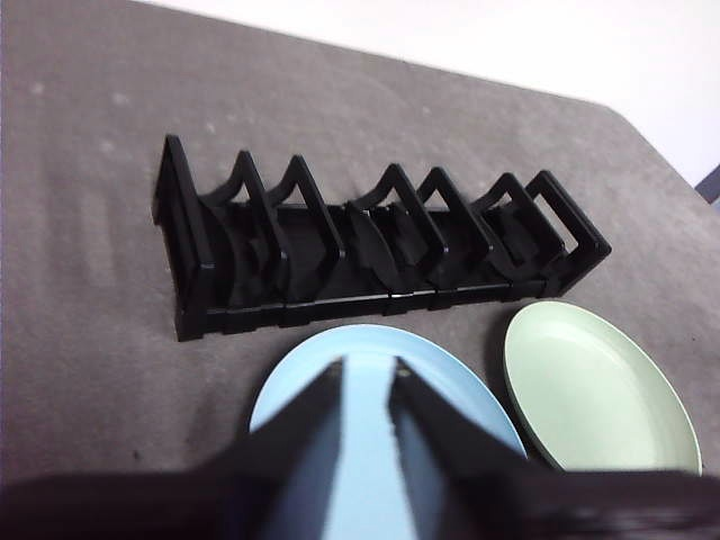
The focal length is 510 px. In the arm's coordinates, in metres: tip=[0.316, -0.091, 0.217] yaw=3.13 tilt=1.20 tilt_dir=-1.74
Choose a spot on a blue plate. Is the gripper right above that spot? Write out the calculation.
Blue plate: at (383, 416)
Where the gripper would land: below the picture
Gap right in the picture ≈ 0.091 m
Gap up in the picture ≈ 0.117 m
Picture right, in the arm's axes = (cos(yaw), sin(yaw)) = (cos(3.13), sin(3.13)) = (-1.000, 0.012)
Picture up, in the arm's axes = (-sin(yaw), cos(yaw)) = (-0.012, -1.000)
Move = gap right × picture right + gap up × picture up = 0.091 × (-1.000, 0.012) + 0.117 × (-0.012, -1.000) = (-0.092, -0.116) m
Target = tip + move = (0.316, -0.091) + (-0.092, -0.116) = (0.224, -0.207) m
Length of the move = √((-0.092)² + (-0.116)²) = 0.148 m
Lined up (within 0.02 m)? 0.148 ≥ 0.02, so no
